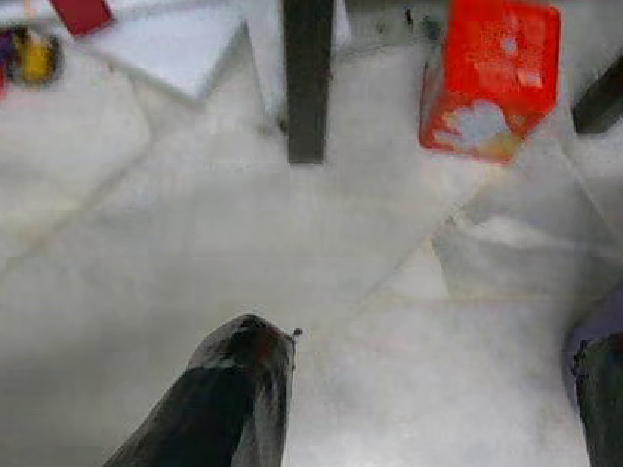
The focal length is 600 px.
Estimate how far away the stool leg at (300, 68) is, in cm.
47.0
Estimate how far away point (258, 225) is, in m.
0.64
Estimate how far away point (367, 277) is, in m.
0.66
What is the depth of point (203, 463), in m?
0.06
